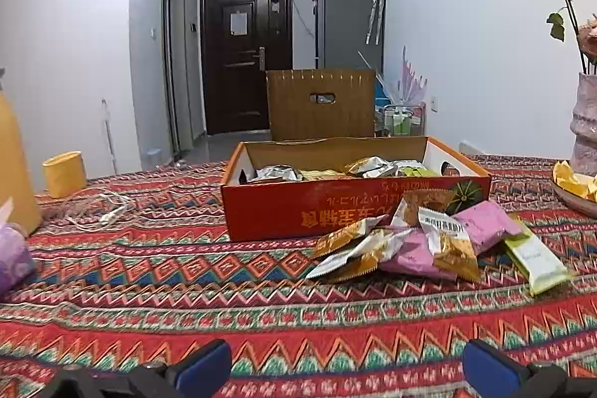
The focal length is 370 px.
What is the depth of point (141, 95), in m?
2.417
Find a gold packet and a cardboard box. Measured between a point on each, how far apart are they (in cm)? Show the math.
Gold packet: pixel (341, 237), depth ≈ 36.9 cm
Cardboard box: pixel (300, 209), depth ≈ 41.4 cm
Offset across the image ≈ 5.8 cm
Depth offset = 41.4 - 36.9 = 4.5 cm
Distance = sqrt(offset across the image^2 + depth offset^2) = sqrt(5.8^2 + 4.5^2) = 7.3 cm
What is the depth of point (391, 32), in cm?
253.4
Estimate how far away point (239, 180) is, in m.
0.476
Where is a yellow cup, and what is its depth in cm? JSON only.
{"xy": [66, 177], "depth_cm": 58.7}
